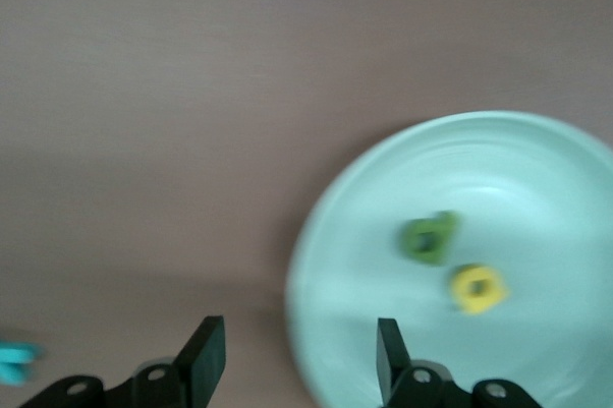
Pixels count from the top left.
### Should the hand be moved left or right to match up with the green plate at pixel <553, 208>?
Right

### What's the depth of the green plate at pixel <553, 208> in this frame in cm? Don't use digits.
Twenty-two centimetres

